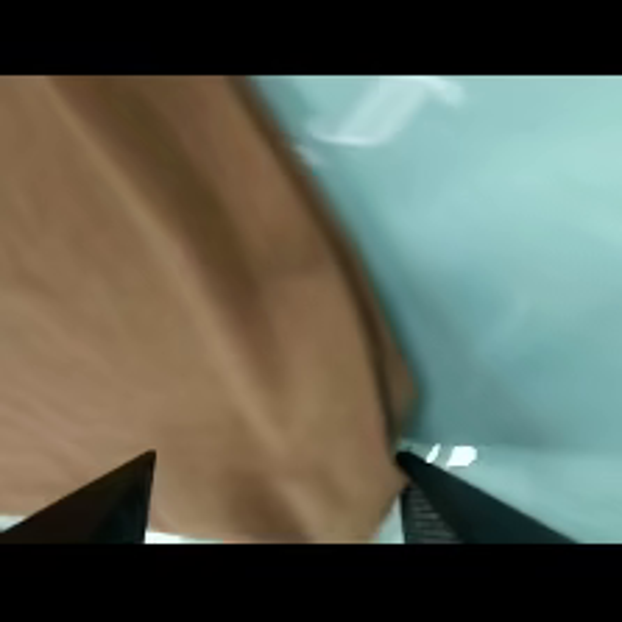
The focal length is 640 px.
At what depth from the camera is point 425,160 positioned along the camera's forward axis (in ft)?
0.433

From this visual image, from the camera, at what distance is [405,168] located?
135 mm

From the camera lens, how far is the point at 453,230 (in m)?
0.137

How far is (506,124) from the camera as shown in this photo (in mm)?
120

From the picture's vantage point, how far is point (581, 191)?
12.0 cm

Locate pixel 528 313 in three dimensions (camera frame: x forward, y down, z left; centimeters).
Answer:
(13.8, 0.1, -4.6)

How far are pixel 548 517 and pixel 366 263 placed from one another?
81 mm

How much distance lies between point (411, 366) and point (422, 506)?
0.040m

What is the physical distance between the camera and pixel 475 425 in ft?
0.532

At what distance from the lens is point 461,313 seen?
5.79 inches

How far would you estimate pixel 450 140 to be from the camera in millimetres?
127

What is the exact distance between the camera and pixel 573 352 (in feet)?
0.451

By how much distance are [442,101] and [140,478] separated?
0.119 meters

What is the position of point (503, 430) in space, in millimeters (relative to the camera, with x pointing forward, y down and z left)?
(159, 29, -47)

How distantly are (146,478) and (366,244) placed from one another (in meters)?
0.090

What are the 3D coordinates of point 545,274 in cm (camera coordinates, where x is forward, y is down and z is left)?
(13.2, -0.7, -4.7)

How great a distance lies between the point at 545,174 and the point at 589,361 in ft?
0.136
